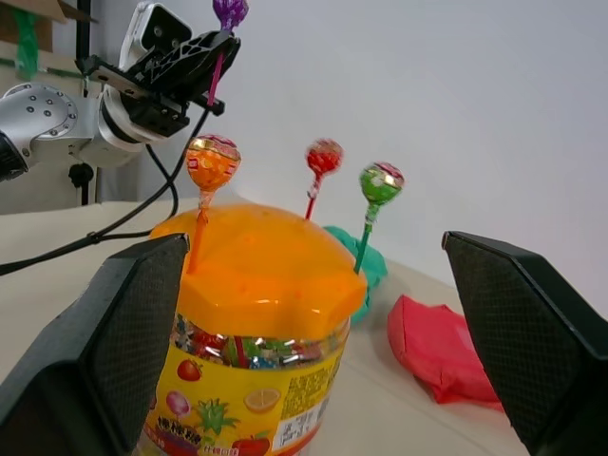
What's the distance from my viewpoint to point [192, 410]?
Answer: Roughly 7.6 inches
I'd like to know which is nearer the camera: point [386, 399] or point [275, 362].
Answer: Point [275, 362]
What is the distance between the camera and point [531, 442]?
Answer: Roughly 2.6 inches
What depth would a depth sensor at the camera report for point [481, 248]?
Answer: Roughly 3.3 inches
